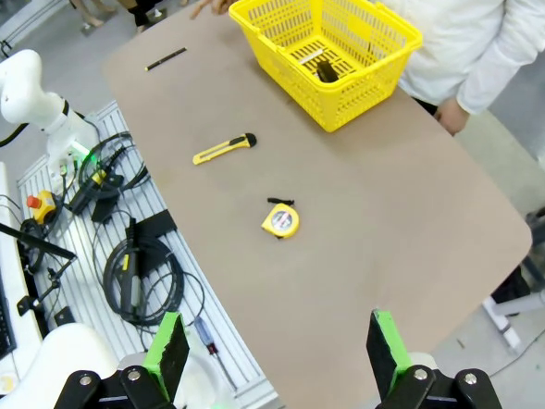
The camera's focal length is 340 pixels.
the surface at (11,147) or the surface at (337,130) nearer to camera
The surface at (337,130)

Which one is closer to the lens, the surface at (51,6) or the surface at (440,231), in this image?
The surface at (440,231)

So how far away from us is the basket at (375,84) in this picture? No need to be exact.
About 60 centimeters

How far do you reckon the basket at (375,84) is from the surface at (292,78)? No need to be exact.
About 16 centimeters

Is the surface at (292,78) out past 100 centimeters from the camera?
No

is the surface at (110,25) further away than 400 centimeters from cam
No

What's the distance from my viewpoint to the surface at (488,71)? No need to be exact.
About 57 centimeters

